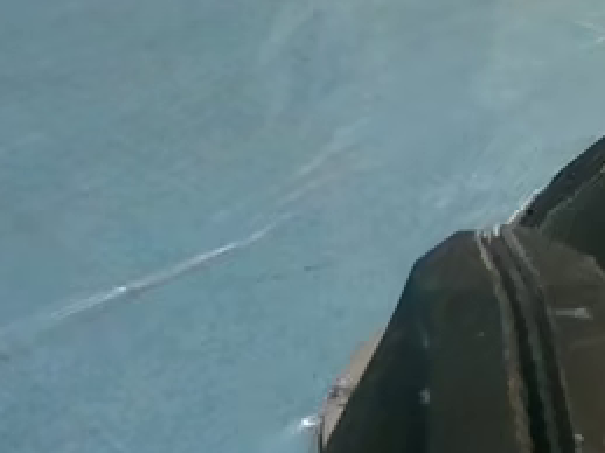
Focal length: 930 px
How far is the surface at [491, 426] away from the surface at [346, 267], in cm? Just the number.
18.6

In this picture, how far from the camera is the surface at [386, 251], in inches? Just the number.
10.2

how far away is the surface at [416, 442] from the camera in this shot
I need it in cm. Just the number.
6.7

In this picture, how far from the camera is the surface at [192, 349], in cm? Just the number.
22.2

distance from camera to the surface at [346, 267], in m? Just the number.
0.252

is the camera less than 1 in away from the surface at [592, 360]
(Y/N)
N

